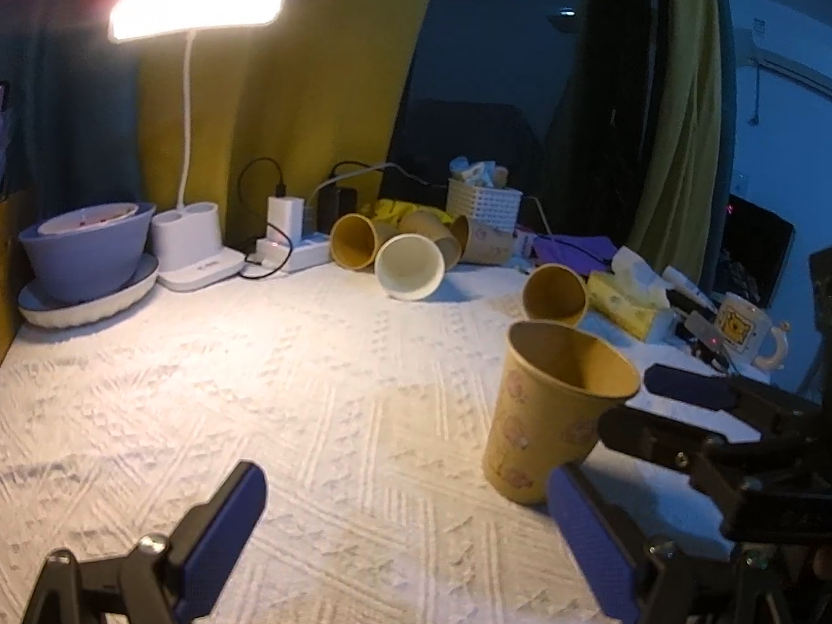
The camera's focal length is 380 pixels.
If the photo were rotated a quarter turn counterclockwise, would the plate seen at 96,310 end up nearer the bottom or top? bottom
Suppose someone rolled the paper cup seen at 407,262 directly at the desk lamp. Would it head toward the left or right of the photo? left
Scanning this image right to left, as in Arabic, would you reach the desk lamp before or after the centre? after
